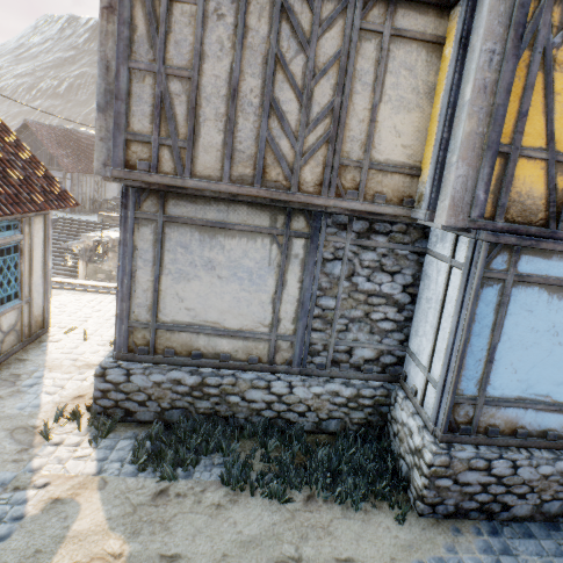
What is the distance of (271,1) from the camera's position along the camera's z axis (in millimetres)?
4614

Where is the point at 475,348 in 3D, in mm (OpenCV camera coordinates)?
(2636, 900, 4927)

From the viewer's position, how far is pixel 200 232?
6.00 metres

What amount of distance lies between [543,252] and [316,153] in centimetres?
331

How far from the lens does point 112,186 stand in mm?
31163

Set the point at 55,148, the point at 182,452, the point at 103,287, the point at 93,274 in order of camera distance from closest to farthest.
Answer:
the point at 182,452
the point at 103,287
the point at 93,274
the point at 55,148

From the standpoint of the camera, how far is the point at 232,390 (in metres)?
6.51

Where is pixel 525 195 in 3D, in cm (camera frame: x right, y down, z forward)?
(313, -110, 447)

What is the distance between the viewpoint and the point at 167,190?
5.77m

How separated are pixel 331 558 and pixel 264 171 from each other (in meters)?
4.94

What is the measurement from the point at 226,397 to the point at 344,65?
547 cm

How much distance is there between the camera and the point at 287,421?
22.0ft

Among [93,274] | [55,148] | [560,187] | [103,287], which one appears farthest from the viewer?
[55,148]

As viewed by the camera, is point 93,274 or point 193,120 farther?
point 93,274

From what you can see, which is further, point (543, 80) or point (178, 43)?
point (178, 43)

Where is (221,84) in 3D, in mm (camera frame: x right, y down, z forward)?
(-801, -2667, 4879)

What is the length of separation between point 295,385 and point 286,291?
1638 mm

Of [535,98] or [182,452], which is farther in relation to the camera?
[182,452]

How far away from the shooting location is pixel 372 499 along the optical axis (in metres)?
5.50

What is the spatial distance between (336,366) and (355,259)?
1.95 metres

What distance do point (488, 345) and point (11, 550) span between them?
6.05 metres

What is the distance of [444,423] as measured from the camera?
518 cm

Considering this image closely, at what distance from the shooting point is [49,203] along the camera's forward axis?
8635 mm
